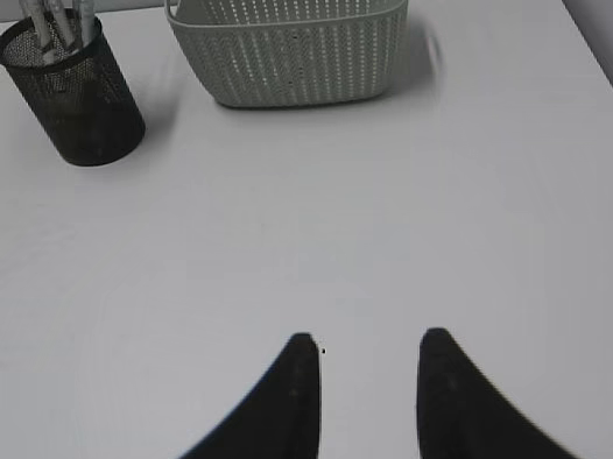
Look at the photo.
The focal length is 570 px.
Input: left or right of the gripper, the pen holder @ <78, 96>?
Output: Left
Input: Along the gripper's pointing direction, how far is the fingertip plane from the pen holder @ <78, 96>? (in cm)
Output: Approximately 35.9 cm
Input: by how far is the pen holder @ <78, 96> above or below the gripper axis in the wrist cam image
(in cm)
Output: 0.4 cm up
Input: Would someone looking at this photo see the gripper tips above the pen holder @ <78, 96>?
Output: No
